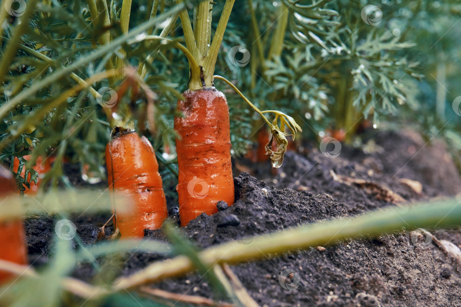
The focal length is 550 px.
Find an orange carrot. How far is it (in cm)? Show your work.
Location: (204, 153)
Opposite edges: (202, 211), (205, 88)
Size in the image = √((205 − 202)² + (211 − 88)²) = 123 px
Actual size ≈ 8.4 cm
Depth = focal length × actual size / size in the image = 550 × 8.4 / 123 = 37.6 cm
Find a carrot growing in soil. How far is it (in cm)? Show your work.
Location: (135, 182)
Opposite edges: (124, 129), (143, 236)
Size in the image = √((143 − 124)² + (236 − 129)²) = 109 px
Actual size ≈ 7.6 cm
Depth = focal length × actual size / size in the image = 550 × 7.6 / 109 = 38.3 cm
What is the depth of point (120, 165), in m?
0.377
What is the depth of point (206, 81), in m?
0.378
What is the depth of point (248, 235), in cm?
33.4
